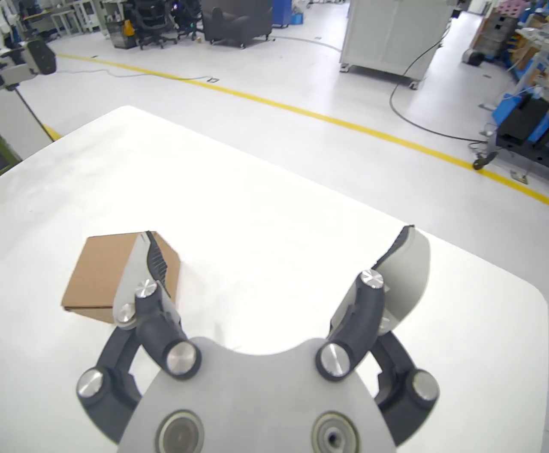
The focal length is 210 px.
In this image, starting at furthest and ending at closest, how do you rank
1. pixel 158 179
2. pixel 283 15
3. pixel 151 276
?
pixel 283 15 → pixel 158 179 → pixel 151 276

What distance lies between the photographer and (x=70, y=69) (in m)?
2.656

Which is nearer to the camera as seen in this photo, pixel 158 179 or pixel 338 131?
pixel 158 179

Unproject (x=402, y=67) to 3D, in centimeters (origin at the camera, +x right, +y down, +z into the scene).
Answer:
(152.9, -166.9, 212.6)

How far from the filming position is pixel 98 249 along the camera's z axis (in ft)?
0.736

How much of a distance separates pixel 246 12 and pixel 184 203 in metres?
3.955

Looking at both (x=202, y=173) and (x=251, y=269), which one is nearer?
(x=251, y=269)

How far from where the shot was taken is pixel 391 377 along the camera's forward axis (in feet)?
0.234

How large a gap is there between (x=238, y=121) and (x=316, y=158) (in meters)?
0.784

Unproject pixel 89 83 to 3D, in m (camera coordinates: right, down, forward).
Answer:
(-2.130, -1.614, 2.309)

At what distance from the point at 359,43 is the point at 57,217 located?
3041 millimetres

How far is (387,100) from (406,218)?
157.5cm

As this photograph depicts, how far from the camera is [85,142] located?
47.3 cm

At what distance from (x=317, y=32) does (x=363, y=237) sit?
5112 mm

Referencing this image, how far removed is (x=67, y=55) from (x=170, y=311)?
205.16 inches

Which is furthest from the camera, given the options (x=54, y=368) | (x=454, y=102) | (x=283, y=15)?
(x=283, y=15)

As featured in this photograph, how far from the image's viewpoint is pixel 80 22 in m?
3.557

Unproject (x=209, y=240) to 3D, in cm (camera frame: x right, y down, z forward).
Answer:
(-8.8, 3.6, 31.3)

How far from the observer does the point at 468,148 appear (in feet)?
4.940

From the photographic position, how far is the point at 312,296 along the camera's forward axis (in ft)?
0.856

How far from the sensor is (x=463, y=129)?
168.7 cm

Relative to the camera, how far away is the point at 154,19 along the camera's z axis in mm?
2899

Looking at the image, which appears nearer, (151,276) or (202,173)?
(151,276)
